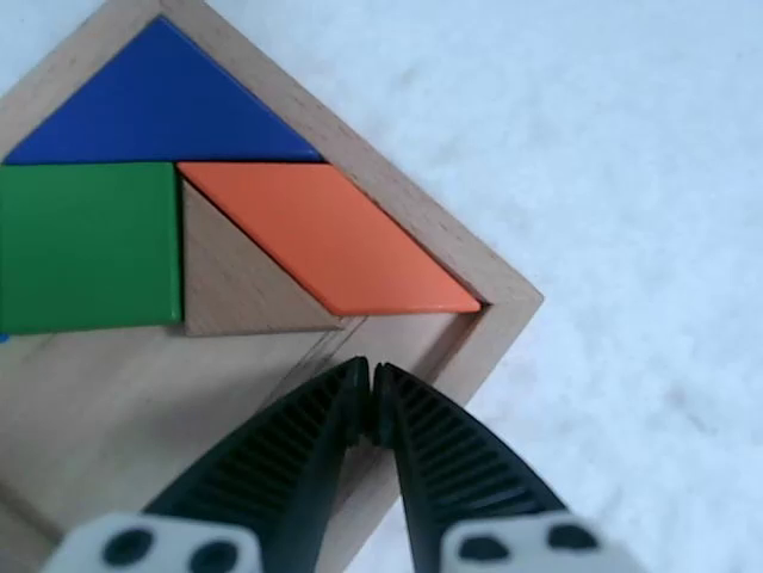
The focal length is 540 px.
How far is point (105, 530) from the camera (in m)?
0.071
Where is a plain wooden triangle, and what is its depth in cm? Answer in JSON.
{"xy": [231, 293], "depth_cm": 11.5}
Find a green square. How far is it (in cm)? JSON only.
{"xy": [82, 245], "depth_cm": 10.9}
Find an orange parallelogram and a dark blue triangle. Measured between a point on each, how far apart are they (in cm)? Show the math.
Orange parallelogram: at (329, 240), depth ≈ 11.8 cm
Dark blue triangle: at (155, 100), depth ≈ 11.5 cm
Difference in the image plane ≈ 4.7 cm
Depth difference = 11.8 − 11.5 = 0.3 cm
Distance = √(difference in the image plane² + depth difference²) = √(4.7² + 0.3²) = 4.7 cm
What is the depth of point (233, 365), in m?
0.118
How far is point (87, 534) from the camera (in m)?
0.071
